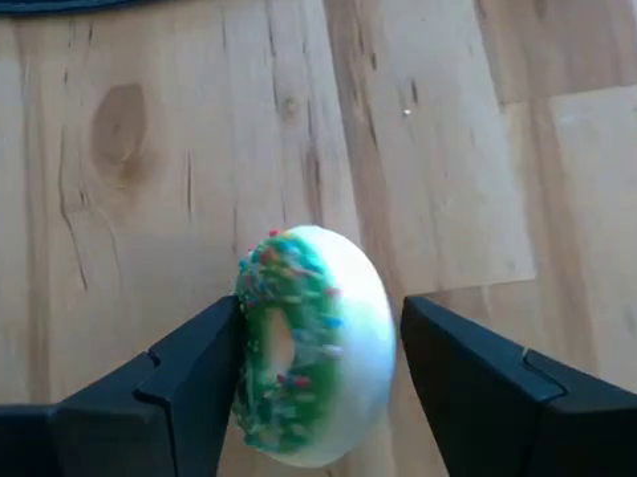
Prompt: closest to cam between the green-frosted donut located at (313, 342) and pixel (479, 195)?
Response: The green-frosted donut located at (313, 342)

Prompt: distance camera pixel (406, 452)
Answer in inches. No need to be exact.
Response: 4 in

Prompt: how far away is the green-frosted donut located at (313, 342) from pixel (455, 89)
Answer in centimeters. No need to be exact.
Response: 8 cm

